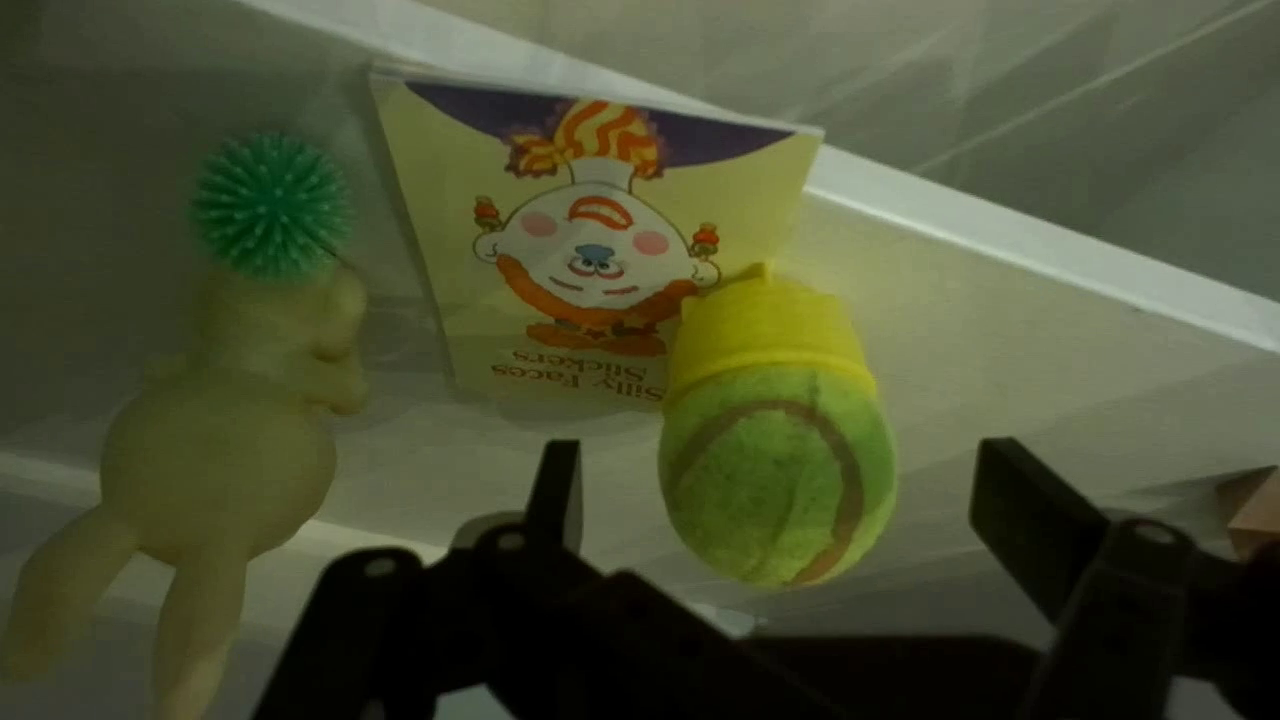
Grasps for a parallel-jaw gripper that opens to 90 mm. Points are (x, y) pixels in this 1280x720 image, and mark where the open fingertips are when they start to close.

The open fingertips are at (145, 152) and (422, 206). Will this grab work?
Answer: Yes

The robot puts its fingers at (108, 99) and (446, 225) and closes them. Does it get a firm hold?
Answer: Yes

